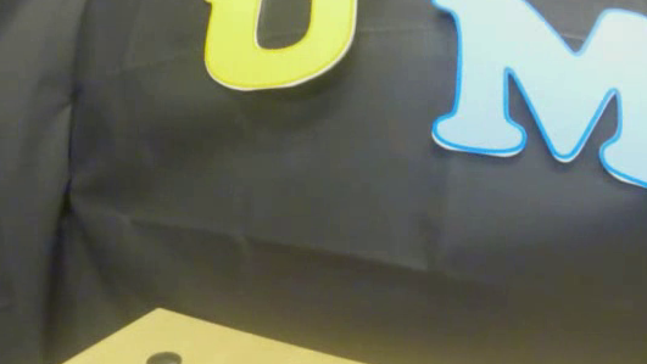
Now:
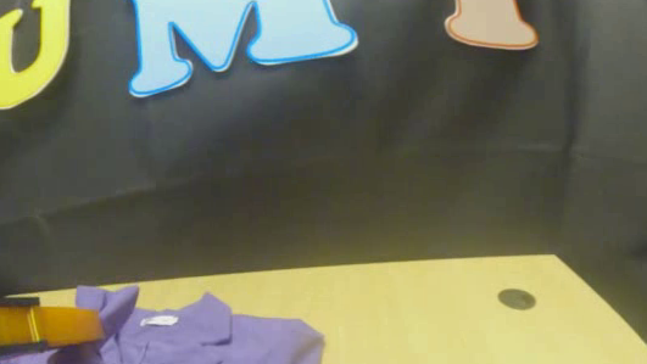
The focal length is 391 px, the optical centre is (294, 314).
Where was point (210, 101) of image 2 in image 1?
[534, 192]
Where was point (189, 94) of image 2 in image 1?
[510, 171]
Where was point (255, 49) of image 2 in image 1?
[608, 152]
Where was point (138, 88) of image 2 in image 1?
[444, 134]
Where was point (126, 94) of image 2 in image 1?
[423, 135]
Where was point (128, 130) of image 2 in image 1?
[411, 183]
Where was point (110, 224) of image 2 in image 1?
[342, 285]
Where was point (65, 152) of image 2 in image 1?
[312, 175]
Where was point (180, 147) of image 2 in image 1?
[479, 231]
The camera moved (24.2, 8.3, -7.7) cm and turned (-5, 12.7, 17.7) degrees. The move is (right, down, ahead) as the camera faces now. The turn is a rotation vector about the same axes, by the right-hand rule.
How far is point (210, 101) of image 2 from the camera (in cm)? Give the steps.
In image 1: (534, 192)
Lens distortion: too large to triangulate
Depth by eye ≈ 46.5 cm
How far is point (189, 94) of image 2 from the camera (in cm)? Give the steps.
In image 1: (510, 171)
Lens distortion: too large to triangulate
Depth by eye ≈ 46.2 cm
